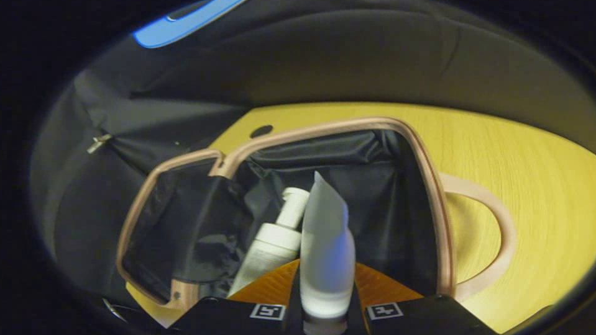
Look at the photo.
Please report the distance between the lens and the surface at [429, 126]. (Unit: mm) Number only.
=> 279
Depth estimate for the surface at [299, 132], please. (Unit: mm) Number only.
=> 246
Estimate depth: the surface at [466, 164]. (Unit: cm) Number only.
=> 20.4
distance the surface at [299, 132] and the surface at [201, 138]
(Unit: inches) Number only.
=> 20.0
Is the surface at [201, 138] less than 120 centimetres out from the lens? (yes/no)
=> Yes.
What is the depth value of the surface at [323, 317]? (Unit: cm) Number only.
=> 6.2
